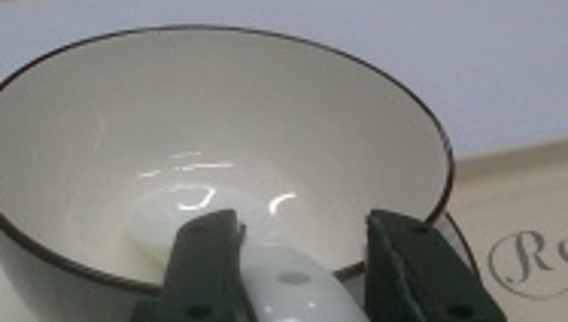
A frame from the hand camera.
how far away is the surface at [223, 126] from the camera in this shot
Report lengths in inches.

8.3 in

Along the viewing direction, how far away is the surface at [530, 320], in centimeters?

21.1 cm

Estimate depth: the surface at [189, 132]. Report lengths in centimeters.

20.7 cm

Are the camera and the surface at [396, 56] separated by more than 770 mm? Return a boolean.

False

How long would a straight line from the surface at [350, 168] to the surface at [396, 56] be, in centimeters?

18.8 cm

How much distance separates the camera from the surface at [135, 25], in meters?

0.380 m

